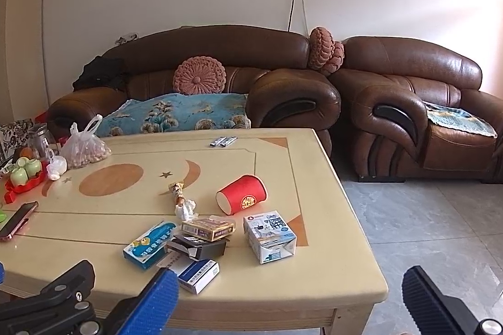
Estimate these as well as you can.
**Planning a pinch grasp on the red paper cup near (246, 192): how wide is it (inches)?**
2.4 inches

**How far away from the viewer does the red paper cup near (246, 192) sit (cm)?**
56.0 centimeters

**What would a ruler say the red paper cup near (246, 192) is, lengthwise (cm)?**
10.1 centimeters

